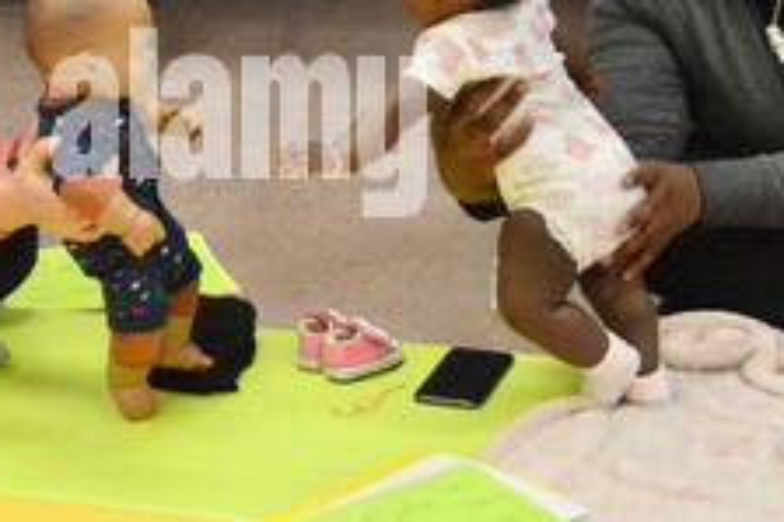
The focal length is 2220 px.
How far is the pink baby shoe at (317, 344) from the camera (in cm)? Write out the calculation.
Edge pixels: (326, 308), (301, 369)
True span parallel to the image plane ≈ 6.9 cm
Span in pixels = √((326 - 301)² + (369 - 308)²) = 66 px
Depth = focal length · true span / span in pixels = 2220 · 6.9 / 66 = 232.1 cm
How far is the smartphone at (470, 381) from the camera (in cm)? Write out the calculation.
Edge pixels: (414, 399), (514, 357)
True span parallel to the image plane ≈ 11.0 cm
Span in pixels = √((514 - 414)² + (399 - 357)²) = 108 px
Depth = focal length · true span / span in pixels = 2220 · 11.0 / 108 = 226.1 cm
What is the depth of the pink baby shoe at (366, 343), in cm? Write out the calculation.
Edge pixels: (319, 351), (403, 351)
True span parallel to the image plane ≈ 8.6 cm
Span in pixels = 403 - 319 = 84 px
Depth = focal length · true span / span in pixels = 2220 · 8.6 / 84 = 227.3 cm
